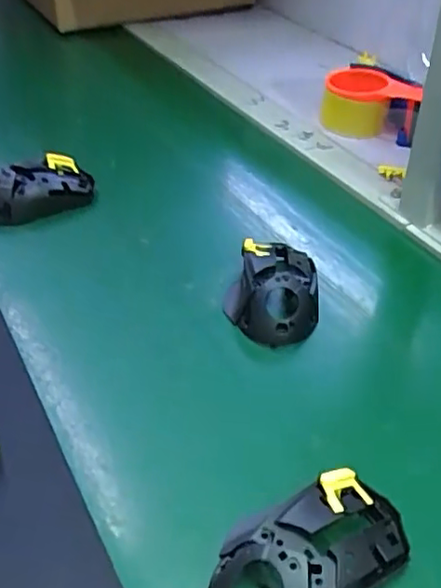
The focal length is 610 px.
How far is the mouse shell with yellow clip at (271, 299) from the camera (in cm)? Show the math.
Edges: (271, 241), (271, 348)
Real span ~ 8.7 cm
Span in the image = 348 - 241 = 107 px
Distance = focal length * real span / span in the image = 610 * 8.7 / 107 = 49.6 cm
